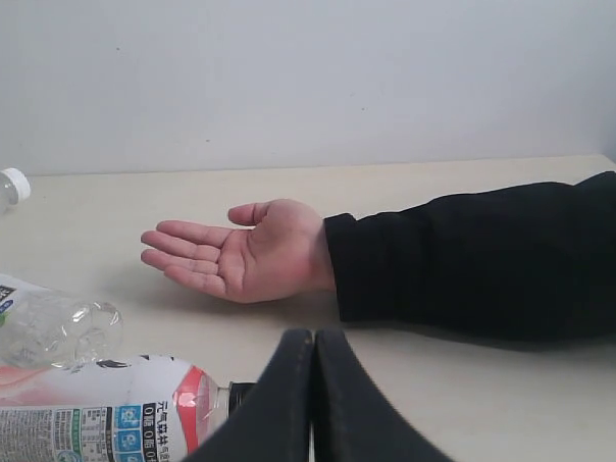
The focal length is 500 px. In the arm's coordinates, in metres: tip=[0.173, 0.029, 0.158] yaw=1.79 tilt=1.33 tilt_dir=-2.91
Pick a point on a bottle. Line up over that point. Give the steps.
Bottle: at (120, 418)
Spot straight below the gripper: below the picture
Error right in the picture ≈ -0.098 m
Error up in the picture ≈ 0.071 m
Picture right, in the arm's axes = (cos(yaw), sin(yaw)) = (cos(1.79), sin(1.79)) = (-0.217, 0.976)
Picture up, in the arm's axes = (-sin(yaw), cos(yaw)) = (-0.976, -0.217)
Move = error right × picture right + error up × picture up = -0.098 × (-0.217, 0.976) + 0.071 × (-0.976, -0.217) = (-0.048, -0.111) m
Target = tip + move = (0.173, 0.029) + (-0.048, -0.111) = (0.125, -0.082) m
Distance to move = √((-0.048)² + (-0.111)²) = 0.121 m
Lined up to begin with (within 0.02 m)? 0.121 ≥ 0.02, so no
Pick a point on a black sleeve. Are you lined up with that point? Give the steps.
Black sleeve: at (534, 260)
Spot straight below the gripper: below the picture
Error right in the picture ≈ 0.143 m
Error up in the picture ≈ 0.181 m
Picture right, in the arm's axes = (cos(yaw), sin(yaw)) = (cos(1.79), sin(1.79)) = (-0.217, 0.976)
Picture up, in the arm's axes = (-sin(yaw), cos(yaw)) = (-0.976, -0.217)
Move = error right × picture right + error up × picture up = 0.143 × (-0.217, 0.976) + 0.181 × (-0.976, -0.217) = (-0.208, 0.100) m
Target = tip + move = (0.173, 0.029) + (-0.208, 0.100) = (-0.035, 0.129) m
Distance to move = √((-0.208)² + 0.100²) = 0.231 m
Lined up (within 0.02 m)? 0.231 ≥ 0.02, so no
